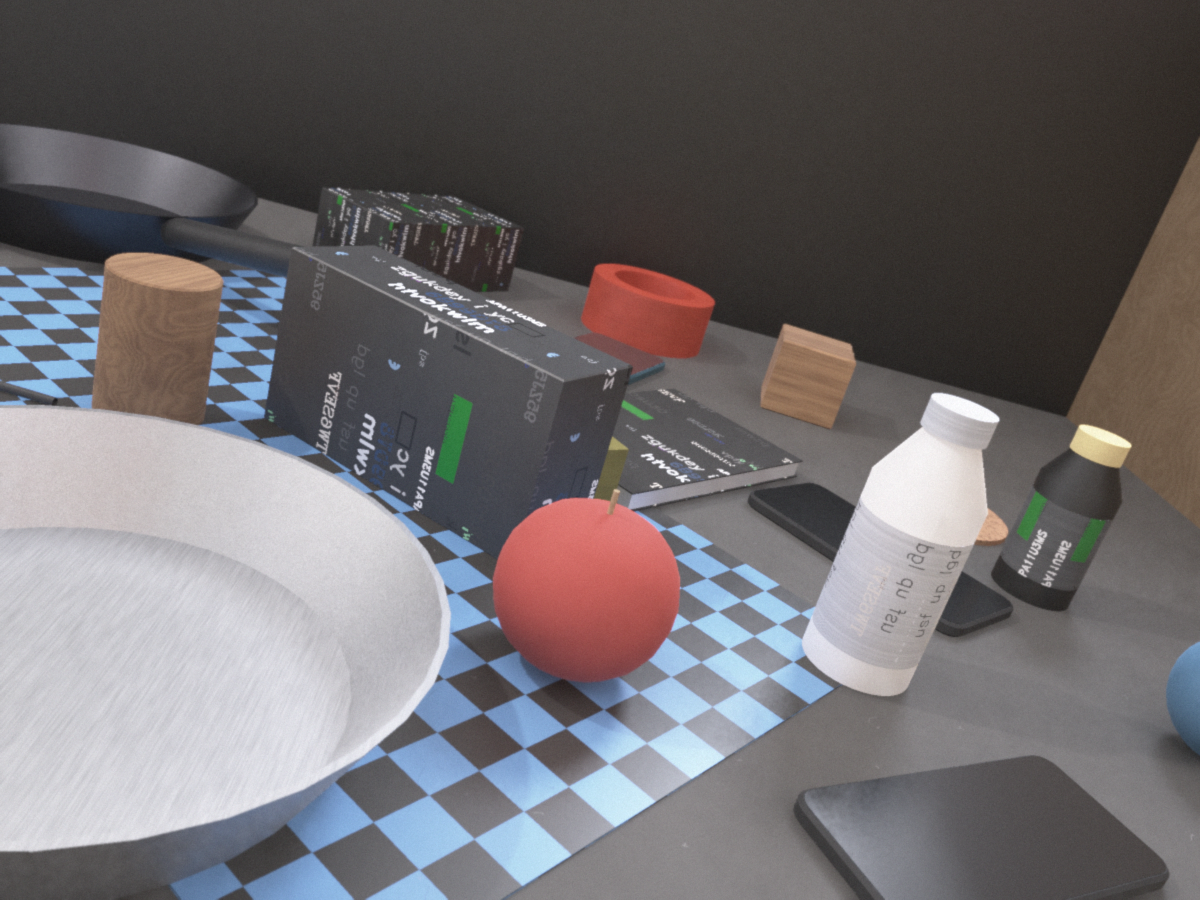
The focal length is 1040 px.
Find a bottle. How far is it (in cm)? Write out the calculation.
Position in the image: (903, 551)
Opposite edges: (842, 683), (970, 402)
Apparent span = sqrt((970 - 842)**2 + (683 - 402)**2) = 309 px
True span ~ 14.0 cm
Depth = focal length * true span / apparent span = 1040 * 14.0 / 309 = 47.1 cm
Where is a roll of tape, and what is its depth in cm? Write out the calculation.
Position in the image: (647, 311)
Opposite edges: (588, 291), (705, 330)
Apparent span = sqrt((705 - 588)**2 + (330 - 291)**2) = 123 px
True span ~ 10.9 cm
Depth = focal length * true span / apparent span = 1040 * 10.9 / 123 = 92.2 cm
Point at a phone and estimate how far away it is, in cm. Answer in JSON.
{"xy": [978, 836], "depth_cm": 39.0}
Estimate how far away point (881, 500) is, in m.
0.457
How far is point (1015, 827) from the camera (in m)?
0.402
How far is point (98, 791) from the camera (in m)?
0.301
